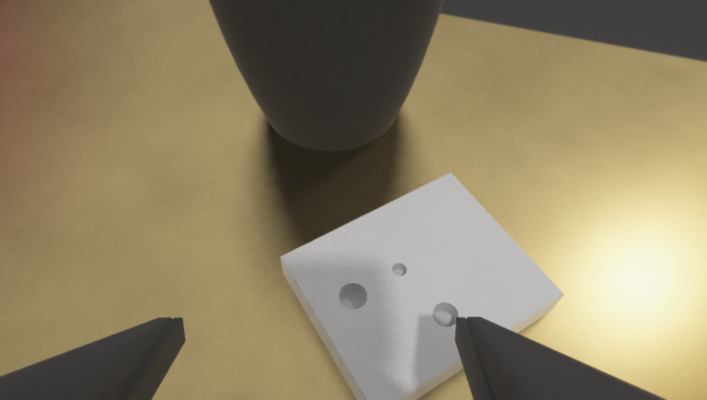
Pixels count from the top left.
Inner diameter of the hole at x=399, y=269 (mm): 5
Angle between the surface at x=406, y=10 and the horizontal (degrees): 85
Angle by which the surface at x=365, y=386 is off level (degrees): 1
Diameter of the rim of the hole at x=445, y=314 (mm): 8
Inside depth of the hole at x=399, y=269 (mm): 4
